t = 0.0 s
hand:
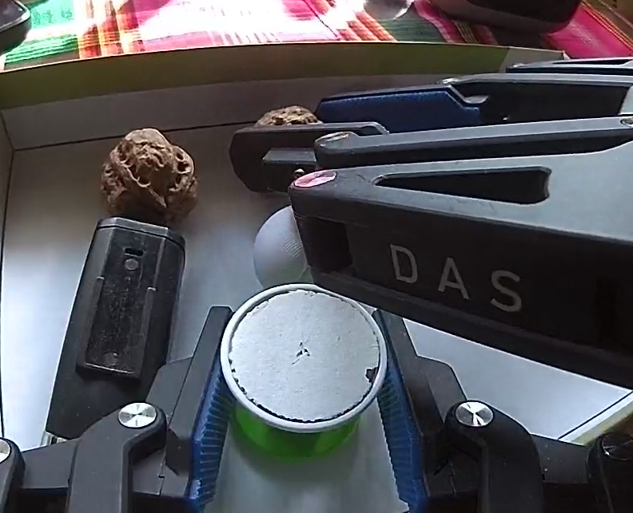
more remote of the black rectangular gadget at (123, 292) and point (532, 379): Point (532, 379)
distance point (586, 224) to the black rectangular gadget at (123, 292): 98 mm
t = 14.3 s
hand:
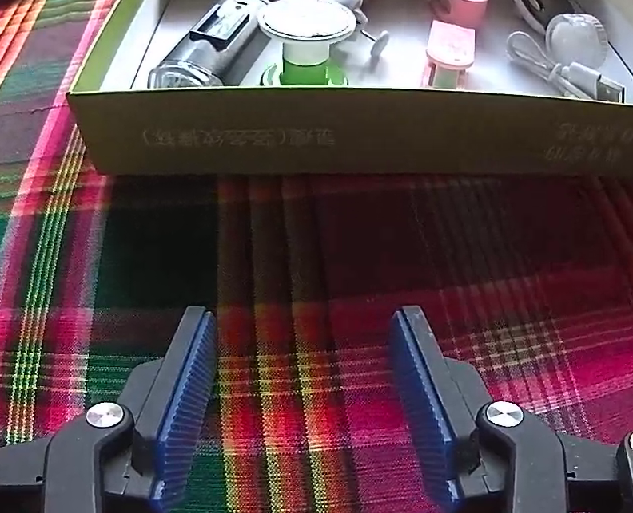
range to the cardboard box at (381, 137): 142 mm
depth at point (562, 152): 150 mm
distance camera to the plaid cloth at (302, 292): 137 mm
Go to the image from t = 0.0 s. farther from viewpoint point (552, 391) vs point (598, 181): Point (552, 391)
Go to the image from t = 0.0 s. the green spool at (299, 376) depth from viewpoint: 96 mm
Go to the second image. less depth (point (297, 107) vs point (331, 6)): Point (297, 107)
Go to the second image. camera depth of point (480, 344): 129 mm
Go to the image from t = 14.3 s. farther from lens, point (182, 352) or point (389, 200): Point (389, 200)
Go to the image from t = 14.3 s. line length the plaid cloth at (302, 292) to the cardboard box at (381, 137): 51 mm
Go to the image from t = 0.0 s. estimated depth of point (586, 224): 43 mm
